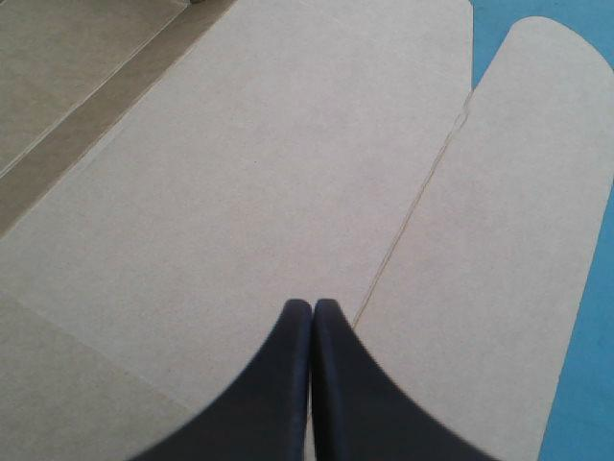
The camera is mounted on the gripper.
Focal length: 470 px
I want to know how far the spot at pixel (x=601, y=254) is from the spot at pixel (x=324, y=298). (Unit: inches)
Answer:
Around 6.2 inches
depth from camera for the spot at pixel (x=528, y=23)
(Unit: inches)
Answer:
Around 15.0 inches
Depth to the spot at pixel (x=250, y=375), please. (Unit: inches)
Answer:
Around 3.3 inches
